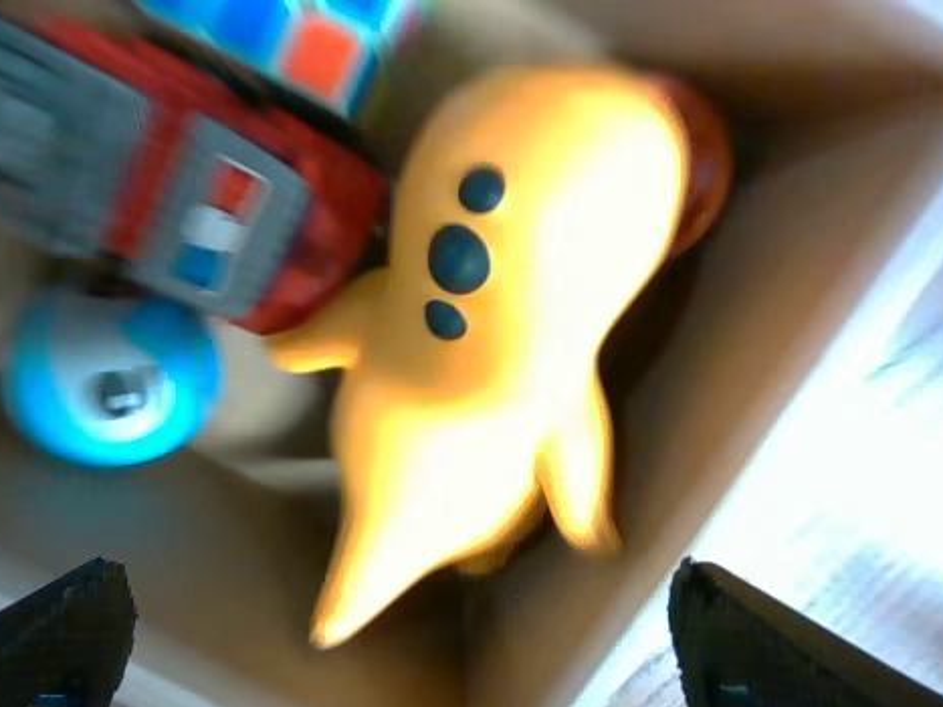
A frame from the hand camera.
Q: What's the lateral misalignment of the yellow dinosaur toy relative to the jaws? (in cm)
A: Right by 1.5 cm.
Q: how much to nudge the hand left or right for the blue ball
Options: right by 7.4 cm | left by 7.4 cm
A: left by 7.4 cm
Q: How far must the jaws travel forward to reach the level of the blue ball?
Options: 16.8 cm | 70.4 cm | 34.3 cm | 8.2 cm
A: 8.2 cm
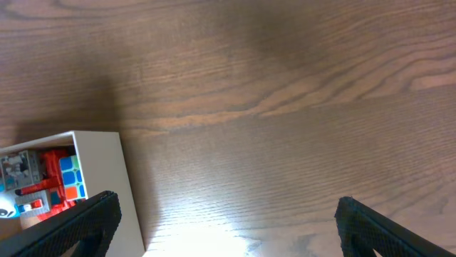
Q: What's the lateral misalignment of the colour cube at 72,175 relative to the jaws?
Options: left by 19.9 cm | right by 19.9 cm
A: left by 19.9 cm
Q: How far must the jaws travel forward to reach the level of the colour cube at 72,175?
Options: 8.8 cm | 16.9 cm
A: 16.9 cm
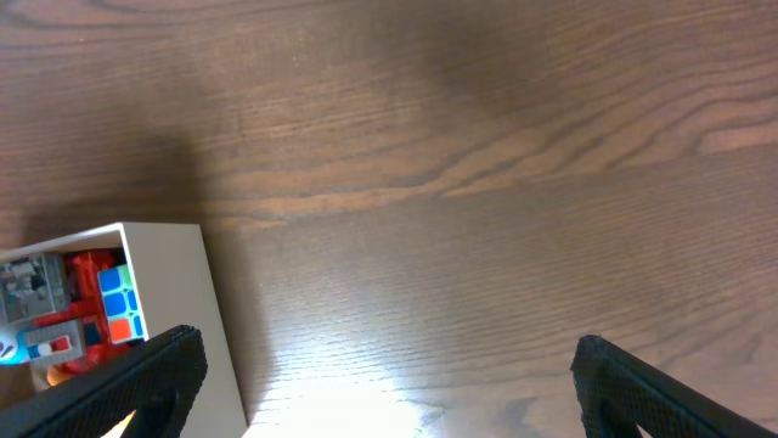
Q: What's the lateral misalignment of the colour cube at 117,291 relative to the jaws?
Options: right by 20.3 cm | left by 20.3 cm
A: left by 20.3 cm
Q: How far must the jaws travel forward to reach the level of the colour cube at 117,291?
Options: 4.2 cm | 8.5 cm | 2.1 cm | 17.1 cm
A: 17.1 cm
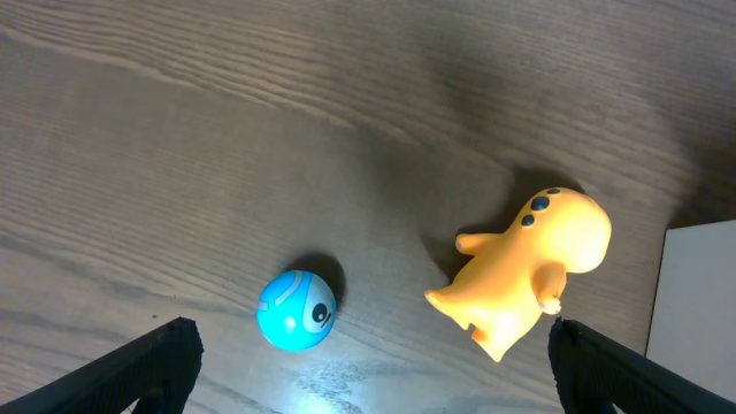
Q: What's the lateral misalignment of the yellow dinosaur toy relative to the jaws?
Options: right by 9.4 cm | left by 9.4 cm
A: right by 9.4 cm
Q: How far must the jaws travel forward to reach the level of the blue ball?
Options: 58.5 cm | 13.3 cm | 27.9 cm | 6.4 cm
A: 13.3 cm
